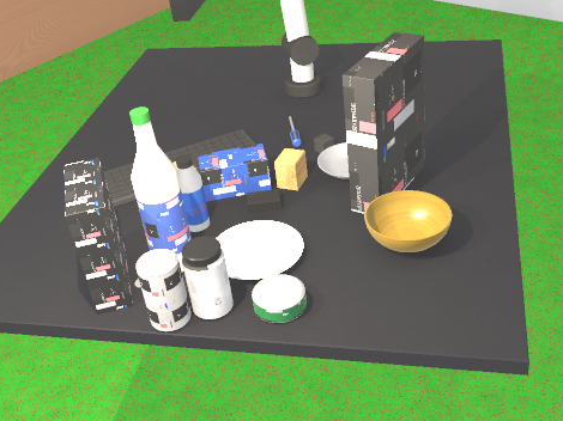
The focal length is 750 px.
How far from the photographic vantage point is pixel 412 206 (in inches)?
53.15

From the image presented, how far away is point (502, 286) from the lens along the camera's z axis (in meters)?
1.195

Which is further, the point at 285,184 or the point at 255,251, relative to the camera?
the point at 285,184

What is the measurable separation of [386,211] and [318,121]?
425mm

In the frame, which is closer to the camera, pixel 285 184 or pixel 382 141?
pixel 382 141

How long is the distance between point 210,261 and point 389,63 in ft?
1.486

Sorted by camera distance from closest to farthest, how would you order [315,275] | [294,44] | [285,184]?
[315,275] → [285,184] → [294,44]

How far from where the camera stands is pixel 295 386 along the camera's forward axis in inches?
81.25

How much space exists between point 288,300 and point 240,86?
34.34 inches

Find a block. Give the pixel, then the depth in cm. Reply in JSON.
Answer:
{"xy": [291, 169], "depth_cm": 145.5}

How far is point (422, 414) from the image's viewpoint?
76.59 inches

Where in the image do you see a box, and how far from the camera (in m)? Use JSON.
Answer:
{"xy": [97, 236], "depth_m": 1.159}

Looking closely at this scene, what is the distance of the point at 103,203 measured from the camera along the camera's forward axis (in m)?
1.141

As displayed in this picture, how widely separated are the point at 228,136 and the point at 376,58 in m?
0.475

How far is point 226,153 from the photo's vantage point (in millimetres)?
1489

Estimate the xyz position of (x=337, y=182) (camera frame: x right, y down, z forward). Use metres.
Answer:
(0.110, -0.056, 1.491)

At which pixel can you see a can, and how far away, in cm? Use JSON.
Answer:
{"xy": [279, 298], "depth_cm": 117.5}

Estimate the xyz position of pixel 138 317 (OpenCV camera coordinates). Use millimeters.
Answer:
(-234, 175, 1225)

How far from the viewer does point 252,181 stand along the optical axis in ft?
4.838

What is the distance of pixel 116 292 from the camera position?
4.022 ft
